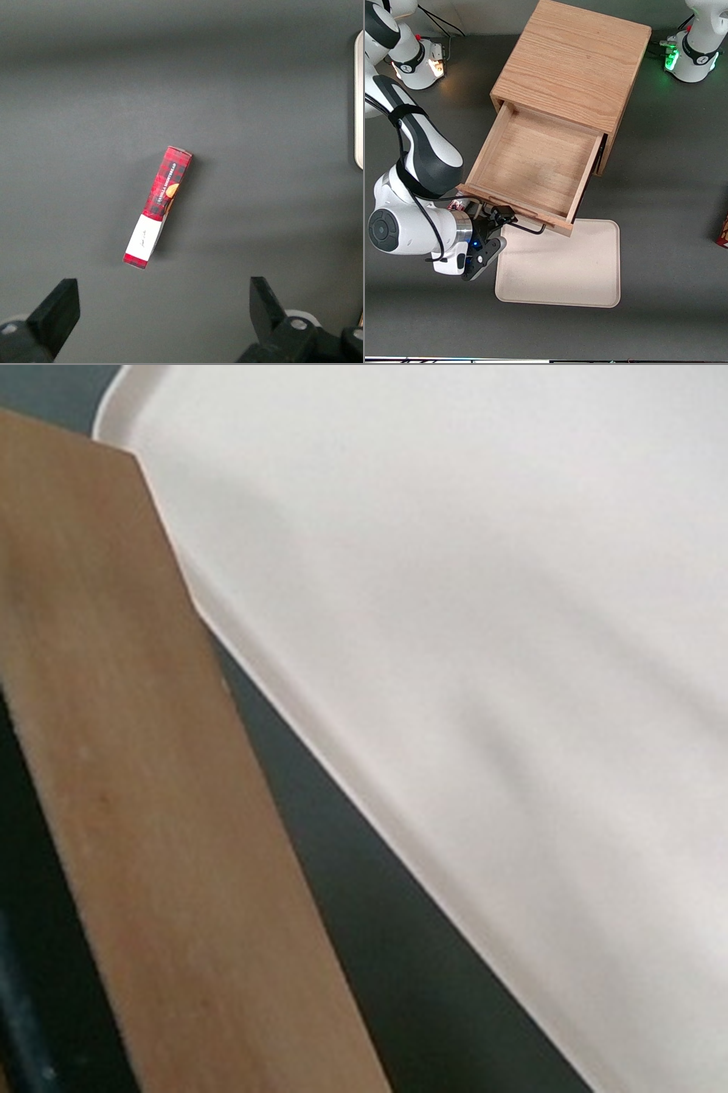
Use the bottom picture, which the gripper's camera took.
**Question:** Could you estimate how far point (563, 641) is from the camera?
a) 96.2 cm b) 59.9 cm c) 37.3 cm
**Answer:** c

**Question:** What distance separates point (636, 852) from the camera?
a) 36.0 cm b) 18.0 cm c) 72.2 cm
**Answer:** a

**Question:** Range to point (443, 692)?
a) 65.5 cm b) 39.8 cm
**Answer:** b

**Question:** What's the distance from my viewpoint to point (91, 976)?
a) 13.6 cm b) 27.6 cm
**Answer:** a

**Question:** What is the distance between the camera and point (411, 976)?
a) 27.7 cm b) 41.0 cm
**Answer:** b

